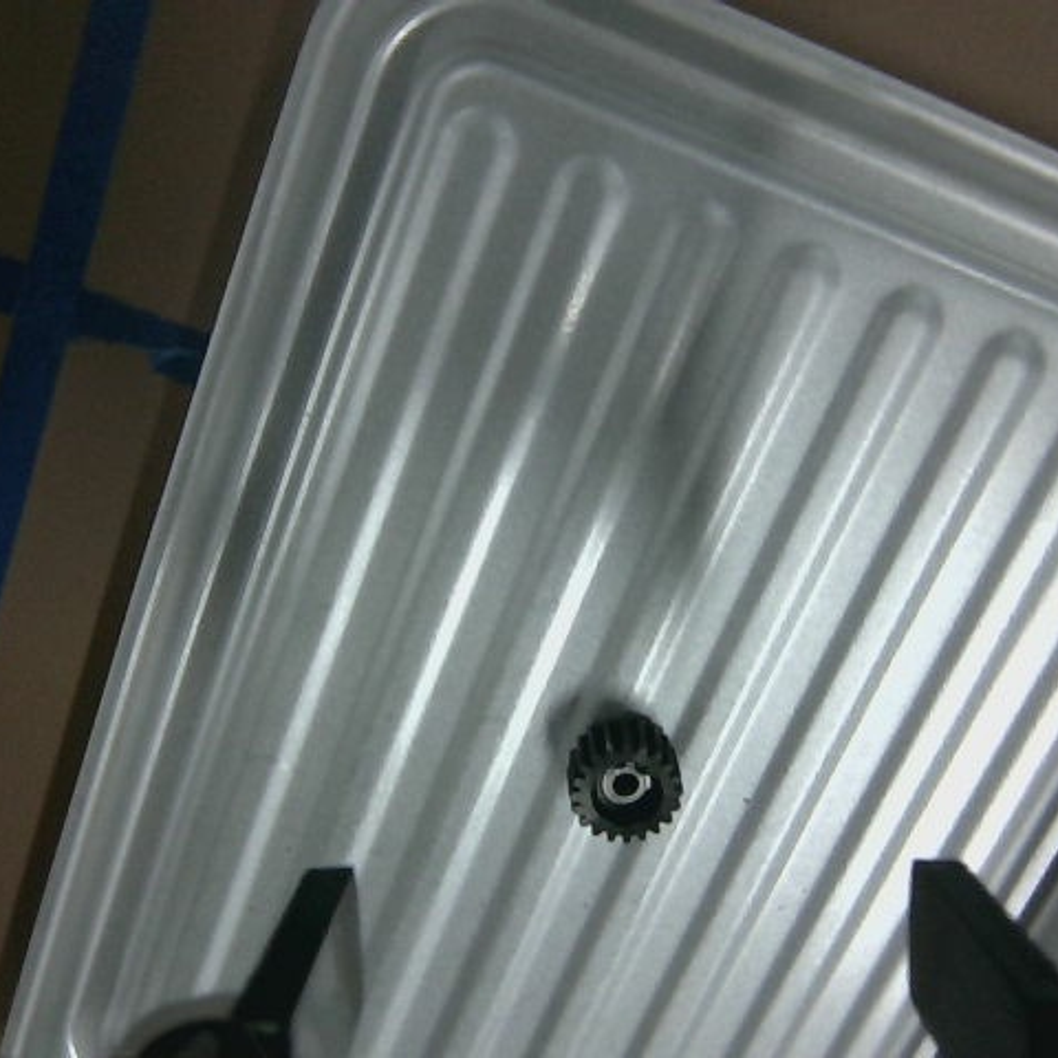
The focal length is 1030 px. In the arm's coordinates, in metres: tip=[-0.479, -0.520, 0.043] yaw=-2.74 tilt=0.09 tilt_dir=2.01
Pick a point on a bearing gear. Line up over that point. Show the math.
Bearing gear: pixel (624, 772)
Going straight down, the gripper lands at: (615, 795)
Offset right in the image: about 0.002 m
Offset up in the image: about 0.005 m
Image right, in the arm's axes = (cos(yaw), sin(yaw)) = (cos(-2.74), sin(-2.74)) = (-0.920, -0.391)
Image up, in the arm's axes = (-sin(yaw), cos(yaw)) = (0.391, -0.920)
Move = offset right * image right + offset up * image up = 0.002 * (-0.920, -0.391) + 0.005 * (0.391, -0.920) = (0.000, -0.005) m
Goal = tip + move = (-0.479, -0.520) + (0.000, -0.005) = (-0.479, -0.525) m
Distance to move = sqrt(0.000^2 + (-0.005)^2) = 0.005 m
Lined up to begin with (within 0.02 m)? 0.005 < 0.02, so yes
